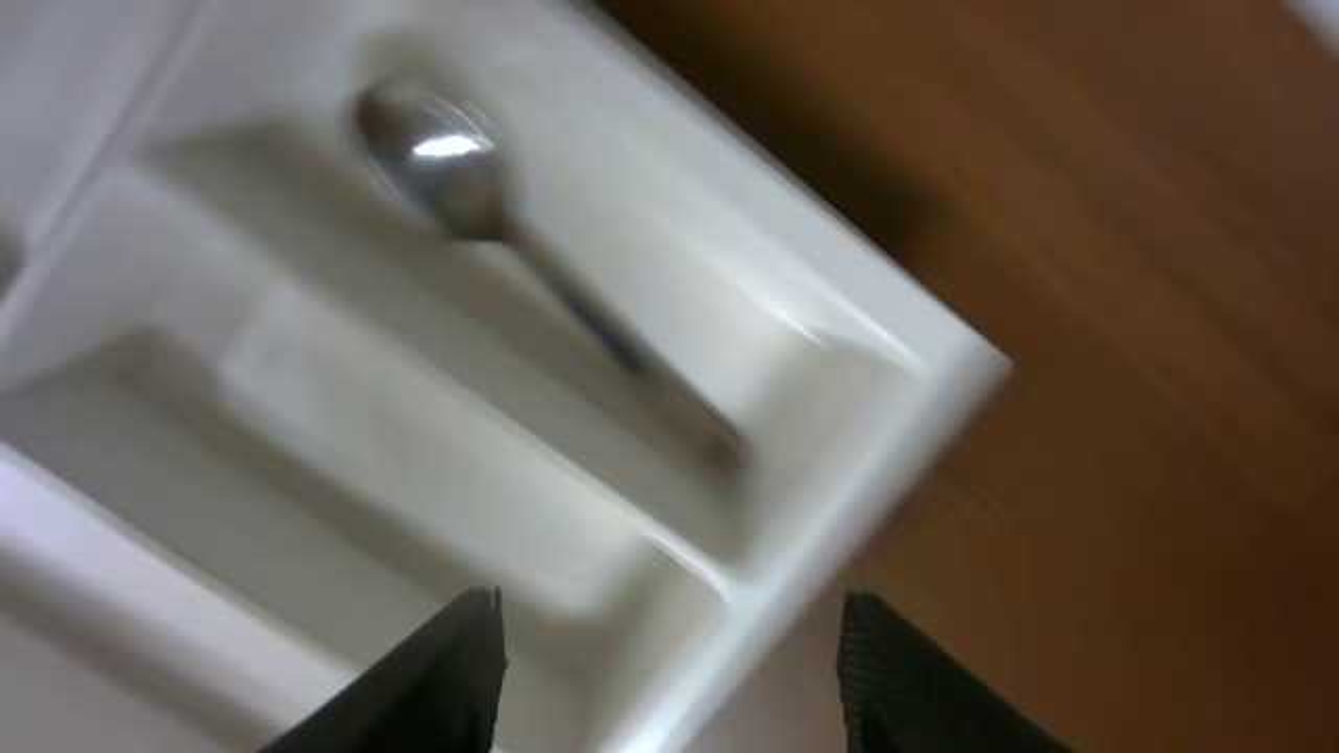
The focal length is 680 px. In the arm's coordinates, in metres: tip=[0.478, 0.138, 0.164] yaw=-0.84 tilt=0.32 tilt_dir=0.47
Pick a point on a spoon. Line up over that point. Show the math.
Spoon: at (434, 149)
Spot straight below the gripper: (627, 411)
Error right in the image ≈ -0.071 m
Error up in the image ≈ 0.098 m
Image right, in the arm's axes = (cos(yaw), sin(yaw)) = (cos(-0.84), sin(-0.84)) = (0.667, -0.745)
Image up, in the arm's axes = (-sin(yaw), cos(yaw)) = (0.745, 0.667)
Move = error right × image right + error up × image up = -0.071 × (0.667, -0.745) + 0.098 × (0.745, 0.667) = (0.026, 0.118) m
Target = tip + move = (0.478, 0.138) + (0.026, 0.118) = (0.504, 0.256) m
Distance to move = √(0.026² + 0.118²) = 0.121 m
Lined up to begin with (within 0.02 m)? 0.121 ≥ 0.02, so no
